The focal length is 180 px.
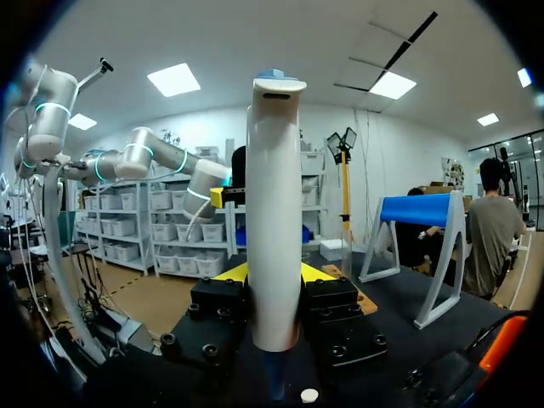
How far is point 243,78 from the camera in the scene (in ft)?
6.369

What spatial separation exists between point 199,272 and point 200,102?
250.4 cm

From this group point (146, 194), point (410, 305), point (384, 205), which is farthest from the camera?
point (146, 194)

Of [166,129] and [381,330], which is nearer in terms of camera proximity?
[381,330]

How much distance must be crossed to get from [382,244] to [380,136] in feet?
6.228

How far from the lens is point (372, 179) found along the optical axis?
8.741ft

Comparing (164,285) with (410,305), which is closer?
(410,305)

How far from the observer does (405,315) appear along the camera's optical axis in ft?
0.845

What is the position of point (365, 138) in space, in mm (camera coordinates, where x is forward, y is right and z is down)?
(2669, 1520, -1027)

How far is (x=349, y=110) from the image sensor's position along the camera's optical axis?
267.8 cm

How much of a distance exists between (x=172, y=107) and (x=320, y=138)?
2490mm

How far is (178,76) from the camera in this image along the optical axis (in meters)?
1.597

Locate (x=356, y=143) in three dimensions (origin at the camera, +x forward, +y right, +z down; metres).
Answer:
(2.659, 1.335, -0.927)

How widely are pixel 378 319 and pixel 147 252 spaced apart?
288.2 centimetres

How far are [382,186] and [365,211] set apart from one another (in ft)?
1.872

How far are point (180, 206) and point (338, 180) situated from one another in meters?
2.263

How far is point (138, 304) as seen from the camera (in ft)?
3.997

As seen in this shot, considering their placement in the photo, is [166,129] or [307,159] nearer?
[307,159]

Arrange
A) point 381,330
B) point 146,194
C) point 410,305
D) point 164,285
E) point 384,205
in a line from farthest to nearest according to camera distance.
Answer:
point 146,194, point 164,285, point 384,205, point 410,305, point 381,330

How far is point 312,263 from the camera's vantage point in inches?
28.30

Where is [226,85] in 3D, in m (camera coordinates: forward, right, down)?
(2.055, -0.680, -1.573)

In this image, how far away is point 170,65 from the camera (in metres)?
1.394

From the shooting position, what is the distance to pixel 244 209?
205.8 centimetres
